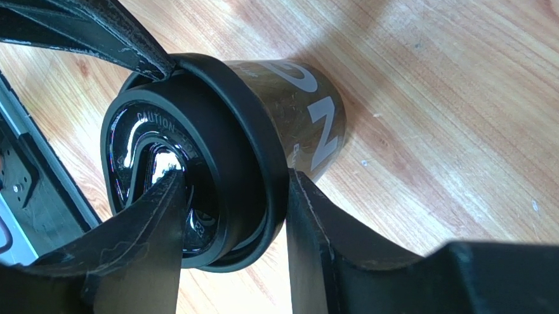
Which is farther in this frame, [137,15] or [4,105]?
[4,105]

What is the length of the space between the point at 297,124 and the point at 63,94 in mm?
288

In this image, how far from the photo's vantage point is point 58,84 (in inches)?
14.15

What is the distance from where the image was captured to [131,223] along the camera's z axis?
92 millimetres

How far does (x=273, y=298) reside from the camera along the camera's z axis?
289 mm

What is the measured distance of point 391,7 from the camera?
19.1 centimetres

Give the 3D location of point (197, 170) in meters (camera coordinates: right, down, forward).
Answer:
(-0.028, 0.005, 0.135)

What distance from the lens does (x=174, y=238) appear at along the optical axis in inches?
4.40

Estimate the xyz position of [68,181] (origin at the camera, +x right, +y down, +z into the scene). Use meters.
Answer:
(-0.218, 0.025, 0.405)

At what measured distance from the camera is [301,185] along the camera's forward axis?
12.3 cm

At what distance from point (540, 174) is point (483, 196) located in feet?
0.080

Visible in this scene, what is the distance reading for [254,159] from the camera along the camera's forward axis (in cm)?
13.4

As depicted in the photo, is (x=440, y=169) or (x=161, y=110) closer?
(x=161, y=110)

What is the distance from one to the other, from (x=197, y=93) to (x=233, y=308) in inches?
8.93

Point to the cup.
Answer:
[282,118]

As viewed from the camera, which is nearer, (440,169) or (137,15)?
(440,169)

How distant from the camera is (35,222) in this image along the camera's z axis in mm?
460
